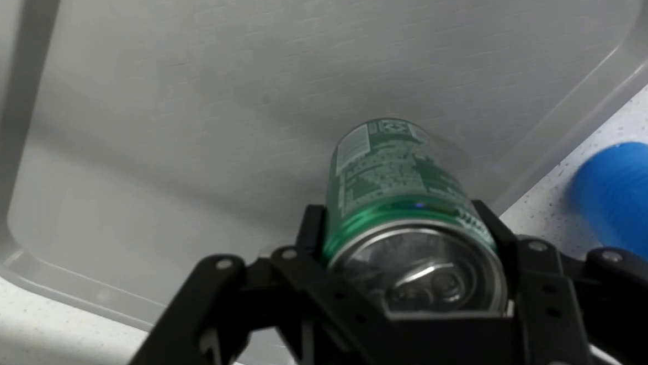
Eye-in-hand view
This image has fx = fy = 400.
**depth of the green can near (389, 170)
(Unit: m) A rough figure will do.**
Roughly 0.15 m

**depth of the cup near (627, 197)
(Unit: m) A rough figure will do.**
Roughly 0.23 m

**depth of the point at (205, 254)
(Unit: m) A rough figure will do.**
Roughly 0.31 m

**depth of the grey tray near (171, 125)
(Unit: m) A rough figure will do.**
Roughly 0.25 m

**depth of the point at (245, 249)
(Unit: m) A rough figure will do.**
Roughly 0.30 m

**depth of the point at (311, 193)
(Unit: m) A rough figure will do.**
Roughly 0.28 m

